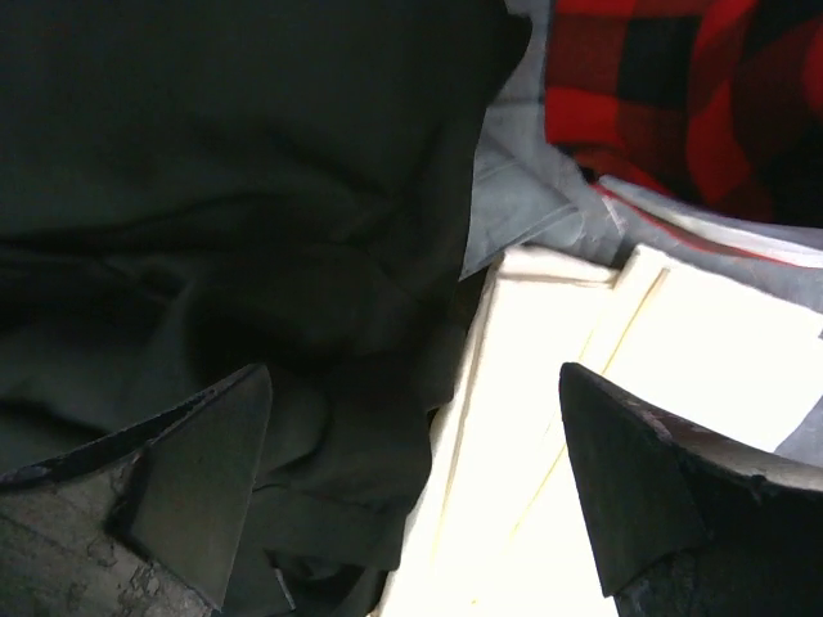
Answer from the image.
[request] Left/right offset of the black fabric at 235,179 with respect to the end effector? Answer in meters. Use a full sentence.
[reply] The TCP must translate sideways to align with the black fabric at 235,179, by 0.061 m left.
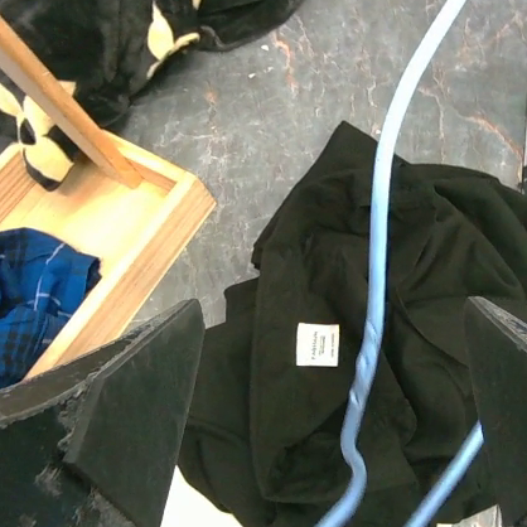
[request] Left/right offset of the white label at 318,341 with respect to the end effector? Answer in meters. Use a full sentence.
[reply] The TCP must translate sideways to align with the white label at 318,341, by 0.012 m left.
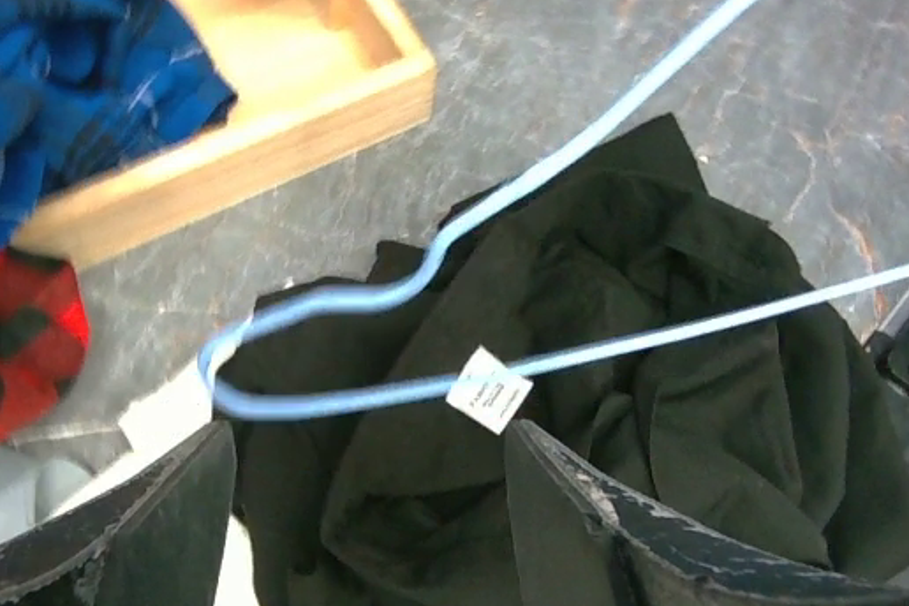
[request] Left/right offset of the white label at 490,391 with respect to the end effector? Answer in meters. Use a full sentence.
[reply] The TCP must translate sideways to align with the white label at 490,391, by 0.058 m right.
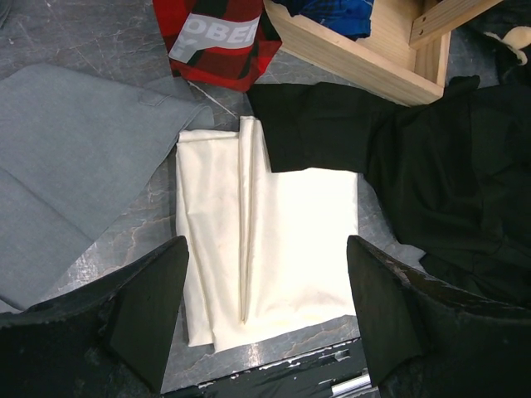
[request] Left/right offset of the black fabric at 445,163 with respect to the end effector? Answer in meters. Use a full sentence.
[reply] The TCP must translate sideways to align with the black fabric at 445,163, by 0.238 m right.
